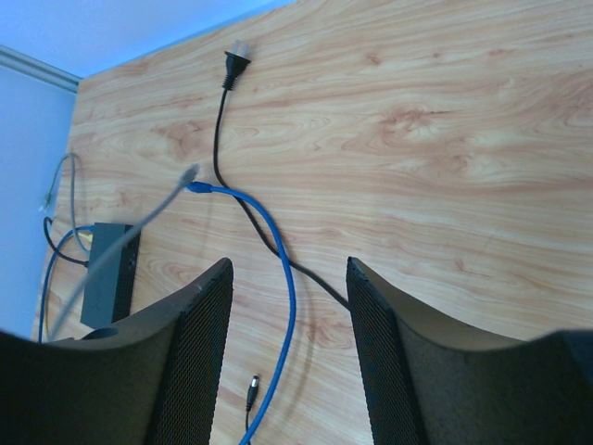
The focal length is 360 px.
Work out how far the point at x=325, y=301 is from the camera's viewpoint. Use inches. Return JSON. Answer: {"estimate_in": 12.6}
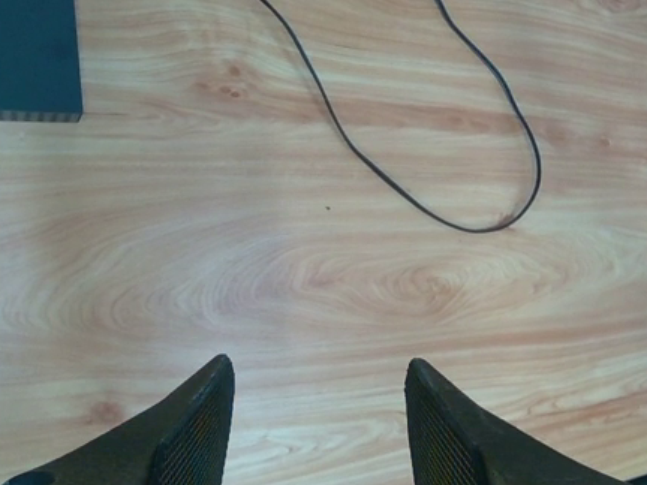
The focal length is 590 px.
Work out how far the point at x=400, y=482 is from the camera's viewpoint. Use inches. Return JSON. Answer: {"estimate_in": 13.6}
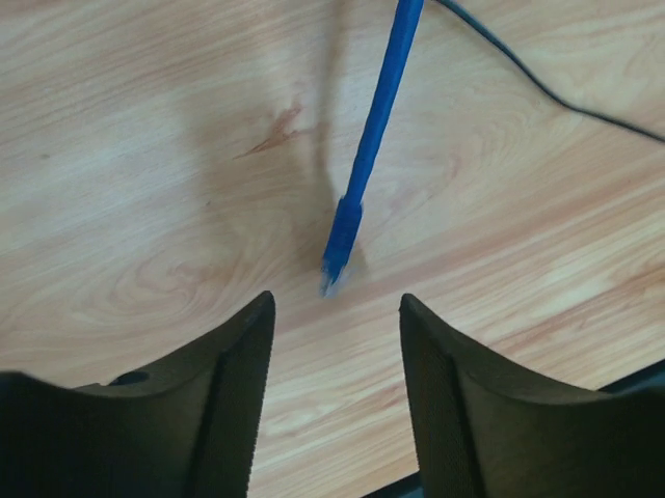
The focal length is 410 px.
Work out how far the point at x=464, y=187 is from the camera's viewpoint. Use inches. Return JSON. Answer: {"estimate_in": 6.6}
